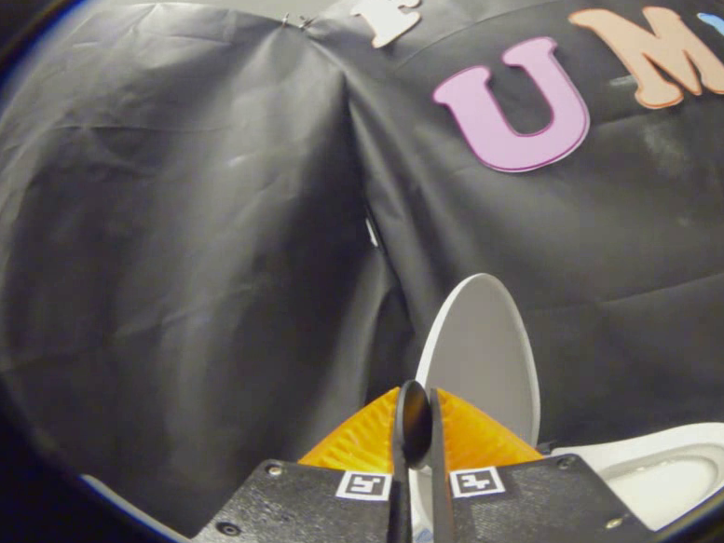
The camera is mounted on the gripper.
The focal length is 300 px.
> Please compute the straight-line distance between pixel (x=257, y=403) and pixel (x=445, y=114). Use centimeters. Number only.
71.8
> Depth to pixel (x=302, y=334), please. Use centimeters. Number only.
45.8
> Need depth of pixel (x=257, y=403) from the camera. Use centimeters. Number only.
37.4
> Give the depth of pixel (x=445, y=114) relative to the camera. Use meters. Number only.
0.554
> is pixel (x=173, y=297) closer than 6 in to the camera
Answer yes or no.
No.
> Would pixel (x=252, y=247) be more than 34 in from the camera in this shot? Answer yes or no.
No.
